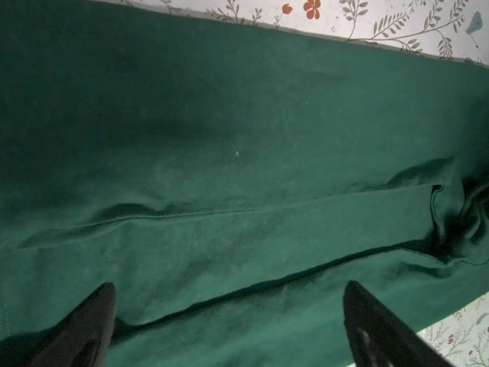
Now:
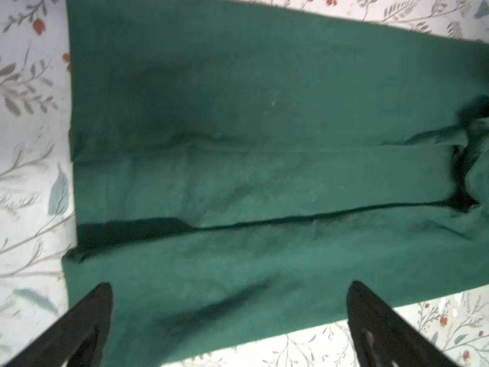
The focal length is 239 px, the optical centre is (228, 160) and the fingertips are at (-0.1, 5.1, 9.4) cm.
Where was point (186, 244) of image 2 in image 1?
[122, 354]
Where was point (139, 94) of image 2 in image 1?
[39, 161]
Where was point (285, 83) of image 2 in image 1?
[253, 126]
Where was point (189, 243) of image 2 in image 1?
[125, 351]
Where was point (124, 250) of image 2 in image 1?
out of view
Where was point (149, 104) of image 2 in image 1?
[57, 172]
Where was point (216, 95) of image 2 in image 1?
[160, 149]
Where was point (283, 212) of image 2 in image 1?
[248, 281]
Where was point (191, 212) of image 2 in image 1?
[129, 305]
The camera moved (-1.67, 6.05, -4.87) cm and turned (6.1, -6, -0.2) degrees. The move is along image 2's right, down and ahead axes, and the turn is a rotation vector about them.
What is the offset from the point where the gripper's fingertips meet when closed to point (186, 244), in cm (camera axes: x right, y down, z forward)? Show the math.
Match in image 1: (122, 354)
Lens distortion: small
Without the rotation = (122, 354) rotated by (-6.1, 6, 0.2) degrees = (141, 390)
Shift in y = 390 - 244 = 146 px
Pixels from centre = 390 - 160 = 230 px
Depth = (focal length * move down - pixels from centre * move ahead) / shift = (239 * 6.05 - 230 * (-4.87)) / 146 = (1445.95 - (-1120.1)) / 146 = 2566.05 / 146 = 17.6 cm
Right of the camera ≈ -3.1 cm
Down from the camera ≈ 5.8 cm
Offset = (right, down, depth) - fingertips = (-3.1, 5.8, 17.6) - (-0.1, 5.1, 9.4) = (-3.0, 0.7, 8.2) cm
Would closing now pinch that exact spot? no
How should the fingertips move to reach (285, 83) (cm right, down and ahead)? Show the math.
Match in image 1: (253, 126)
Lens distortion: small
Without the rotation = (253, 126) rotated by (-6.1, 6, 0.2) degrees = (278, 151)
Shift in y = 151 - 83 = 68 px
Pixels from centre = 151 - 160 = -9 px
Depth = (focal length * move down - pixels from centre * move ahead) / shift = (239 * 6.05 - (-9) * (-4.87)) / 68 = (1445.95 - 43.83) / 68 = 1402.12 / 68 = 20.6 cm
Right of the camera ≈ 5.0 cm
Down from the camera ≈ -6.3 cm
Offset = (right, down, depth) - fingertips = (5.0, -6.3, 20.6) - (-0.1, 5.1, 9.4) = (5.1, -11.4, 11.2) cm
Would closing now pinch that exact spot? no
